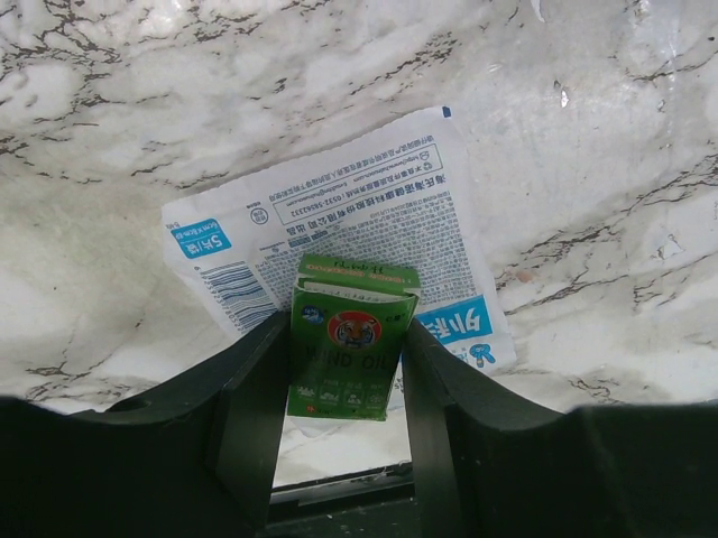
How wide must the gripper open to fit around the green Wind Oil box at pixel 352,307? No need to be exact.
roughly 0.03 m

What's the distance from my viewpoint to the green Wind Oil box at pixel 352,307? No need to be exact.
roughly 0.12 m

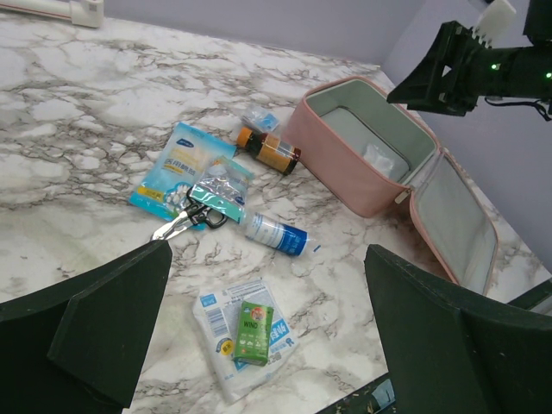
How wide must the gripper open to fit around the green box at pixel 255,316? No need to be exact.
roughly 0.03 m

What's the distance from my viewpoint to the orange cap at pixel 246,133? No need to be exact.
roughly 0.52 m

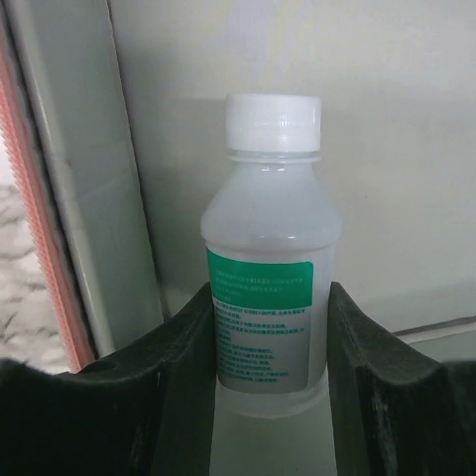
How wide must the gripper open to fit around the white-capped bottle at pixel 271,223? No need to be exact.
roughly 0.04 m

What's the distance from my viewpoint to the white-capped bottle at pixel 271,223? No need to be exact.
roughly 0.11 m

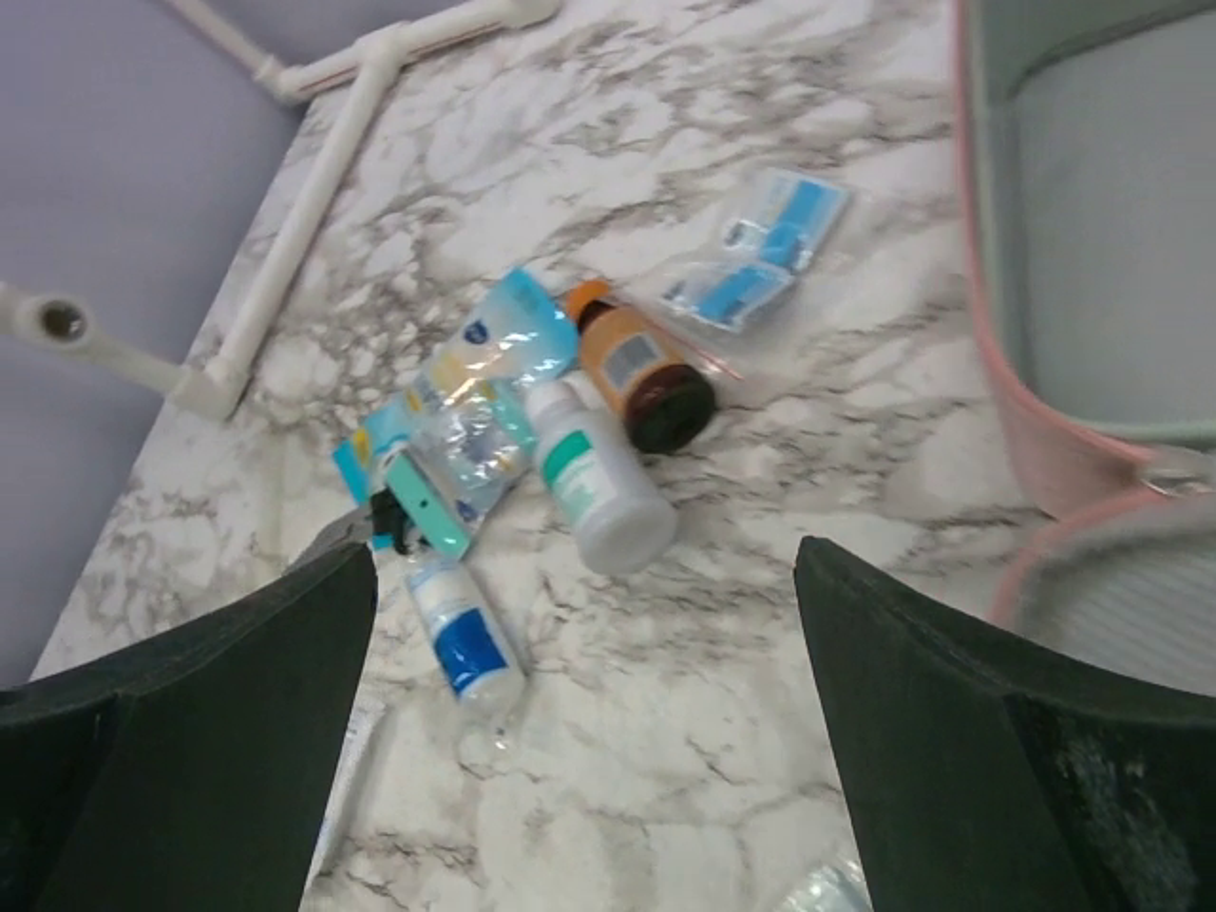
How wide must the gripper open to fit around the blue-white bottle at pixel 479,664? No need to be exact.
roughly 0.03 m

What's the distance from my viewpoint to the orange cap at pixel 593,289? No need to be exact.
roughly 0.38 m

